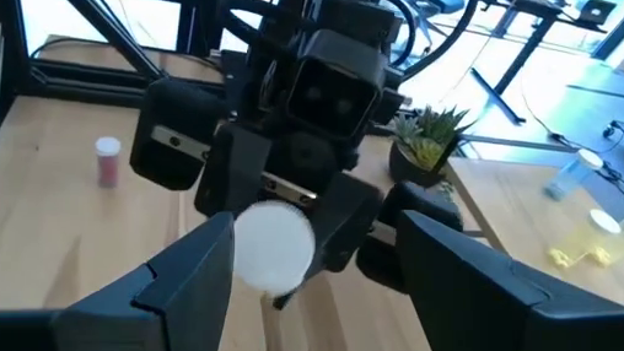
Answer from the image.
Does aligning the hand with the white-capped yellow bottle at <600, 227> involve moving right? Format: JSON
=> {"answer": true}
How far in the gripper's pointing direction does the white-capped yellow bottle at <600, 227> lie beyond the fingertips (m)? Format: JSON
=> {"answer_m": 0.206}
